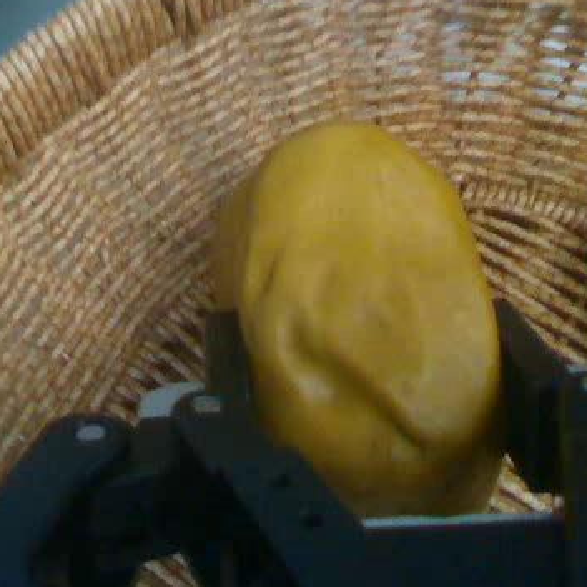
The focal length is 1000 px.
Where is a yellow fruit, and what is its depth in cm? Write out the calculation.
Position in the image: (348, 270)
Endpoints: (251, 362), (488, 290)
Size in pixels = sqrt((488 - 251)^2 + (362 - 290)^2) = 248 px
Physical size ≈ 4.1 cm
Distance = focal length * physical size / size in pixels = 1000 * 4.1 / 248 = 16.5 cm
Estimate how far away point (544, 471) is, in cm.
14.7
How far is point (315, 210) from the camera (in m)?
0.172
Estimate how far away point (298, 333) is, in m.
0.160
